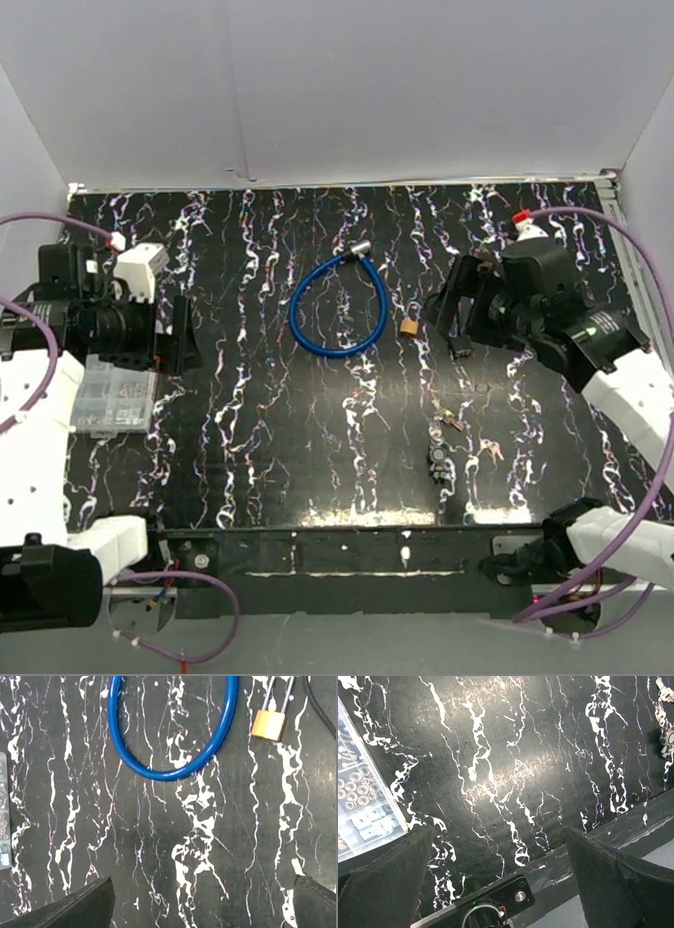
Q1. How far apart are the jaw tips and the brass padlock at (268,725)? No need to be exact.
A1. 23 cm.

